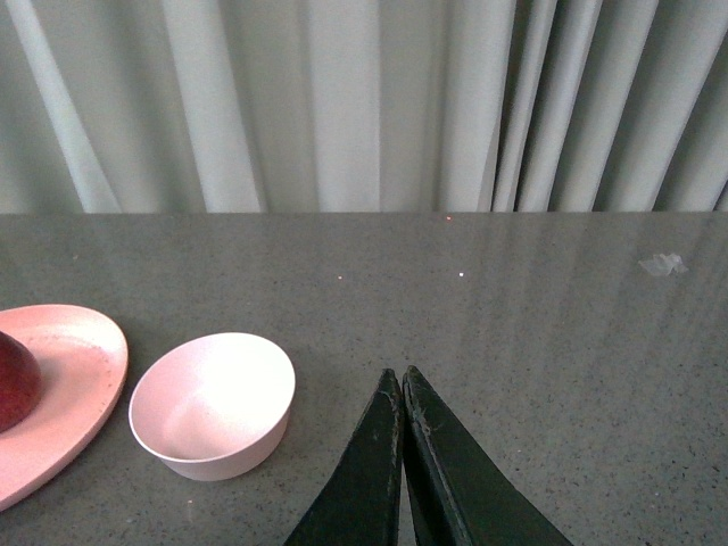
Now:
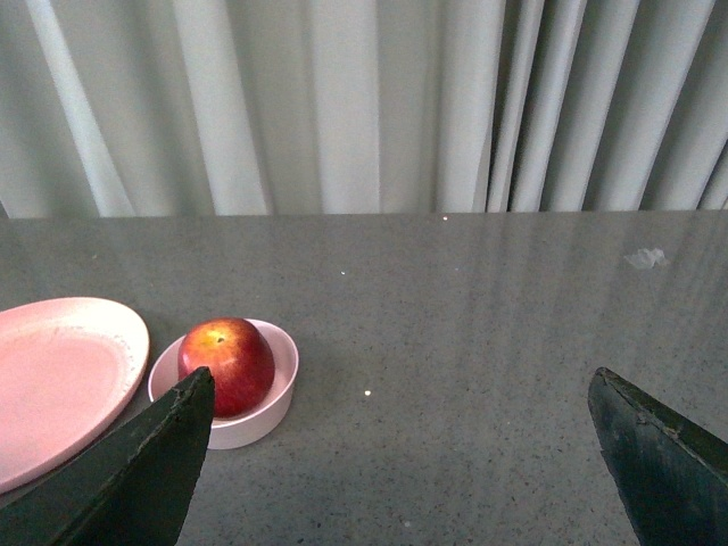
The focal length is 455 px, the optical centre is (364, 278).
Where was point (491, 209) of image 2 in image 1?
[497, 209]
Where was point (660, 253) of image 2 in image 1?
[677, 258]
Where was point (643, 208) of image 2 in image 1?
[657, 209]
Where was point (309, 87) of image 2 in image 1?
[306, 77]
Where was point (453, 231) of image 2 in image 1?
[457, 232]
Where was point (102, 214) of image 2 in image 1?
[86, 210]
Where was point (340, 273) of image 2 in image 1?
[337, 278]
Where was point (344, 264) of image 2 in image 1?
[341, 268]
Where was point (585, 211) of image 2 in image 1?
[596, 211]
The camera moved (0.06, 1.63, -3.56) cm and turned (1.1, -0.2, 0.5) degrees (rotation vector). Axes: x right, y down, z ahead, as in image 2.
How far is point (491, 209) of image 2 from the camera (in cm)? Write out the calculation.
In image 1: (497, 209)
Lens distortion: small
Without the rotation = (497, 209) rotated by (-1.1, 0.2, -0.5) degrees = (498, 217)
Disparity in y = 217 - 209 = 8 px, too small to triangulate
Estimated depth ≈ 71.2 cm
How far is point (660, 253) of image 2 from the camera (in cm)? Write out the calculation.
In image 1: (677, 258)
Lens distortion: small
Without the rotation = (677, 258) rotated by (-1.1, 0.2, -0.5) degrees = (679, 264)
Disparity in x = 679 - 660 = 19 px
Pixels from centre = 679 - 364 = 315 px
Depth = (focal length × move right - pixels from centre × move ahead) / disparity = (455 × 0.06 - 315 × (-3.56)) / 19 = (27.3 - (-1121.4)) / 19 = 1148.7 / 19 = 60.5 cm
